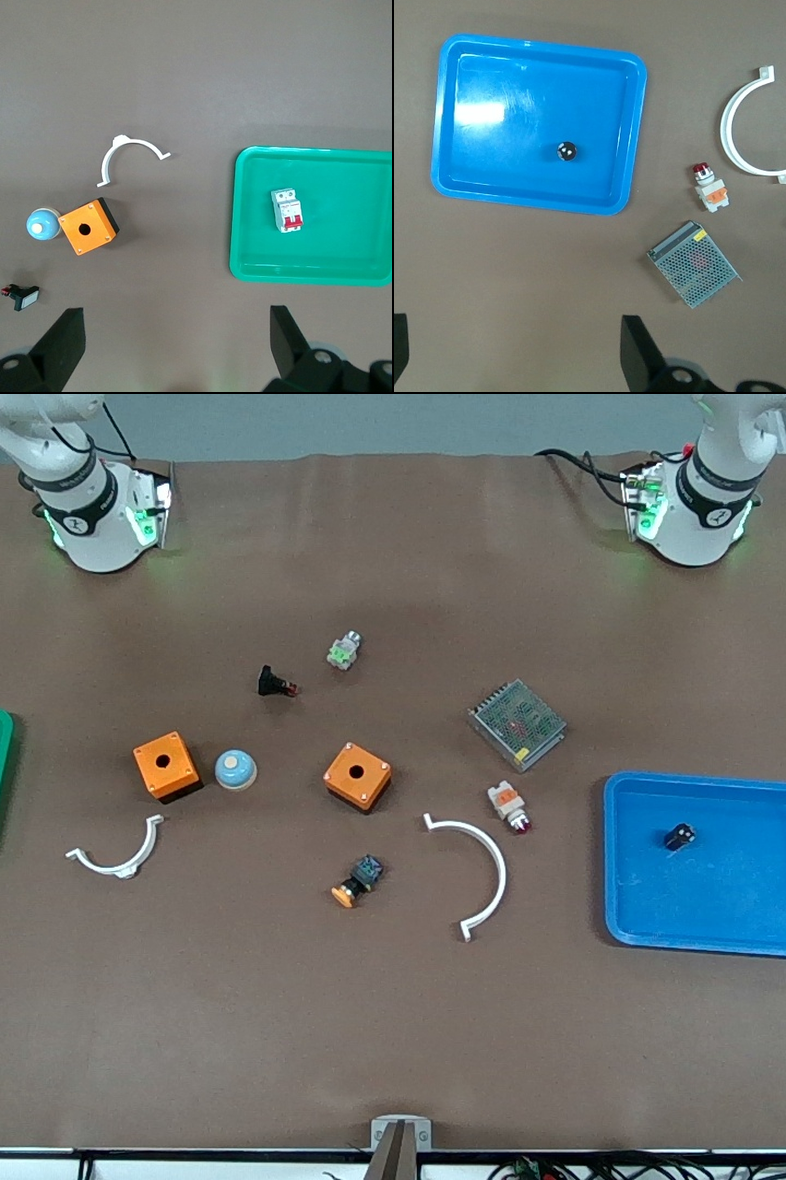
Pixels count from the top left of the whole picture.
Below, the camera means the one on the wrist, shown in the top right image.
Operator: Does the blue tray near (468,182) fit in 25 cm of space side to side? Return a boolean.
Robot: False
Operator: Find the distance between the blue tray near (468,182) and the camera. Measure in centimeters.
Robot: 63.0 cm from the camera.
